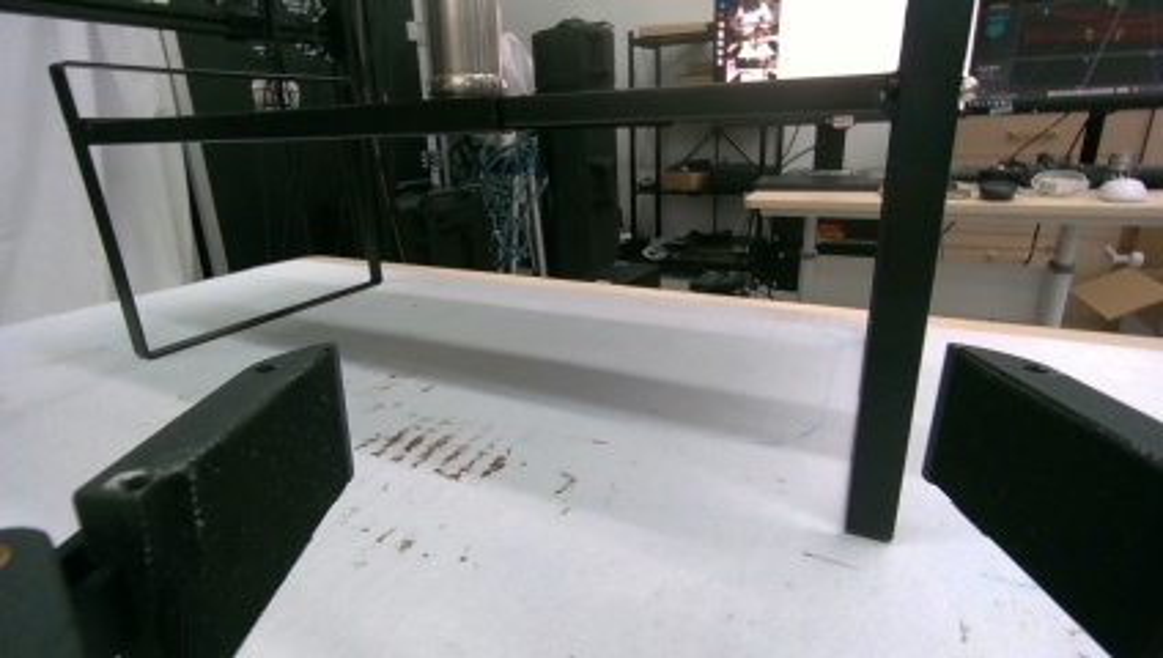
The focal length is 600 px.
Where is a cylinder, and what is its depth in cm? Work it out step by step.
Location: (473, 61)
Endpoints: (429, 49), (497, 49)
Size in the image = 497 − 429 = 68 px
Physical size ≈ 3.5 cm
Distance from the camera = focal length × physical size / size in the image = 600 × 3.5 / 68 = 30.9 cm
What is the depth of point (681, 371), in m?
0.339
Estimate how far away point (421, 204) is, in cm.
199.4
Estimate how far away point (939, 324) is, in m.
0.401
